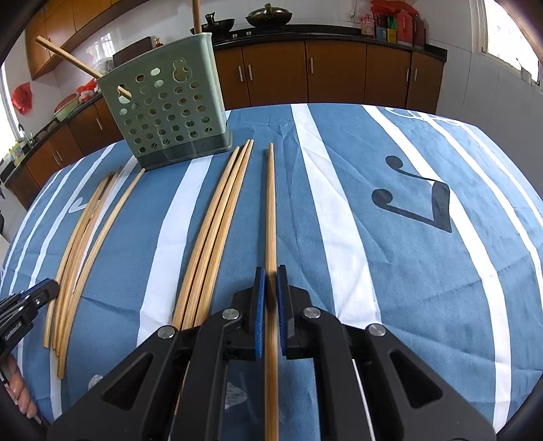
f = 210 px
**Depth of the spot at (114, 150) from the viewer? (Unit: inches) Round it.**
Somewhere near 12 in.

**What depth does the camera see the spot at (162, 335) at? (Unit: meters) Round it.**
The camera is 0.06 m from the spot at (162, 335).

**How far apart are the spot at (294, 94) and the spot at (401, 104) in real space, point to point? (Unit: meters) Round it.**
About 0.85 m, straight-line.

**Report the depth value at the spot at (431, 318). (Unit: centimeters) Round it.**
I'd estimate 10 cm.

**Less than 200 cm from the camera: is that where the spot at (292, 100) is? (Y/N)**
Y.

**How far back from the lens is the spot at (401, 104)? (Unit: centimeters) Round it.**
Looks like 119 cm.

